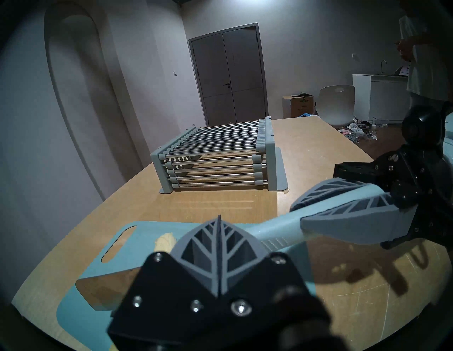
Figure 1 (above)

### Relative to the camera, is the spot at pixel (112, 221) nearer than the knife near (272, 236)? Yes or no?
no

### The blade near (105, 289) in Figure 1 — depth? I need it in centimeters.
approx. 12.0 cm

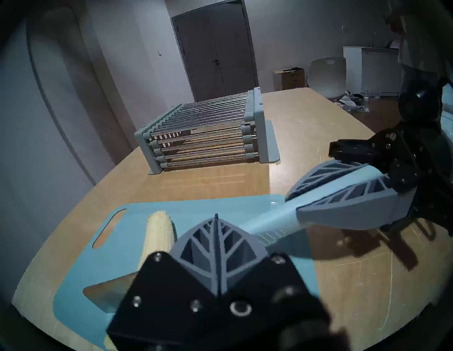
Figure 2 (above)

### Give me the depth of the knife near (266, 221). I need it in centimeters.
approx. 13.4 cm

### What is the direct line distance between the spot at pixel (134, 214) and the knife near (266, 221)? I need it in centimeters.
approx. 21.0 cm

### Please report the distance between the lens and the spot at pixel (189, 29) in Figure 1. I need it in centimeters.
approx. 341.9 cm

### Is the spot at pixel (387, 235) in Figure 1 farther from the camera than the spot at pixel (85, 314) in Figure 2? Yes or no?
no

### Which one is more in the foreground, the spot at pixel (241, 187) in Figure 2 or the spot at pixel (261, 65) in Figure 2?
the spot at pixel (241, 187) in Figure 2

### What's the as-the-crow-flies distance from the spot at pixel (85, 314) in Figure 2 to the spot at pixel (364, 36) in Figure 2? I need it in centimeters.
approx. 500.8 cm

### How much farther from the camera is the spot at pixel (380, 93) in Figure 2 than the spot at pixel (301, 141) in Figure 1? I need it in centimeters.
204.5 cm

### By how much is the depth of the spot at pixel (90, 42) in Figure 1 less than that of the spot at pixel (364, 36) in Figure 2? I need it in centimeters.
130.7 cm

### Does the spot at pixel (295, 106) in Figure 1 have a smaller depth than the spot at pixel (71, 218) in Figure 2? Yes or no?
no

